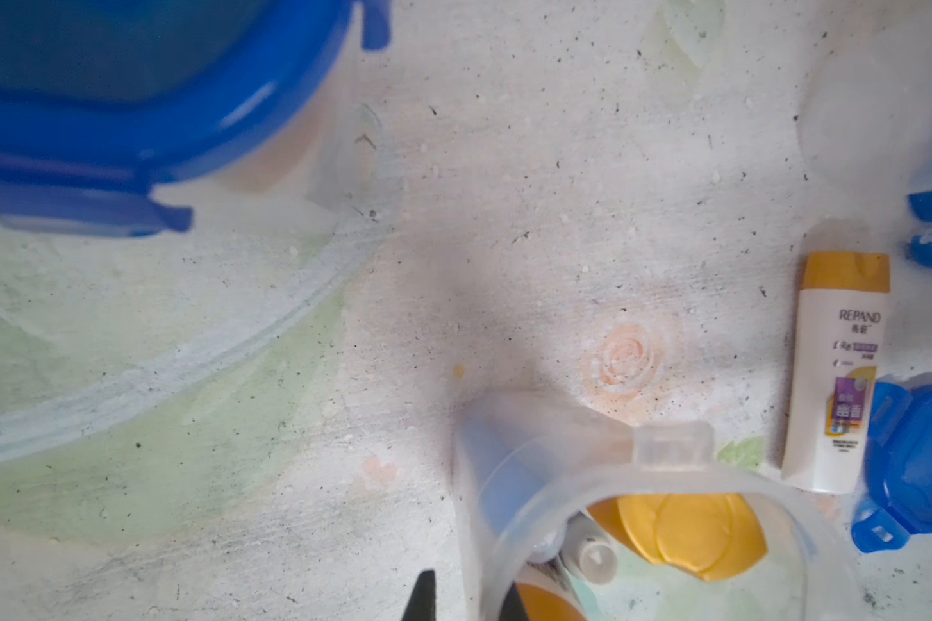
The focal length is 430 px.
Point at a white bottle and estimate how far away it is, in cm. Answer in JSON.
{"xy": [843, 296], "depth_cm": 21.9}
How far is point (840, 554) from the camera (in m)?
0.271
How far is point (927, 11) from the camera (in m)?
0.233
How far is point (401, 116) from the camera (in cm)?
19.1
